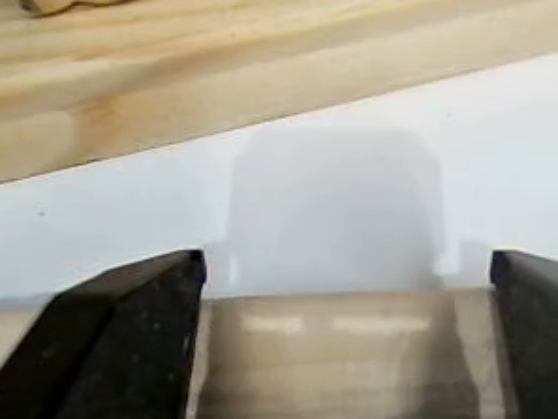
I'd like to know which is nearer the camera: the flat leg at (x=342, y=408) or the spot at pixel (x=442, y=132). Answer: the flat leg at (x=342, y=408)
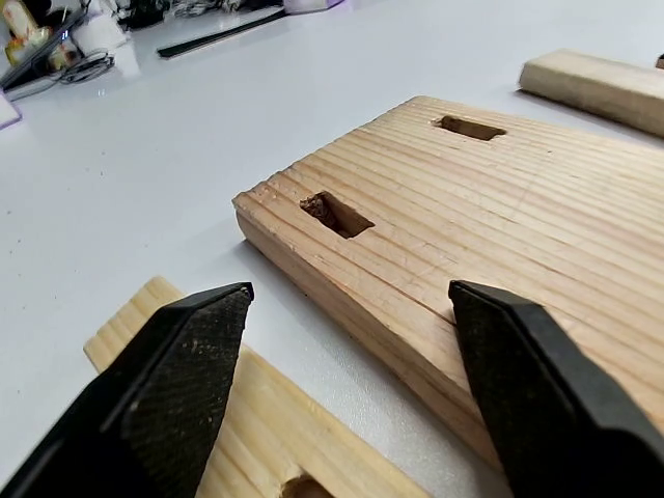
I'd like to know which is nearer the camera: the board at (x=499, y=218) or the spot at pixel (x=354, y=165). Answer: the board at (x=499, y=218)
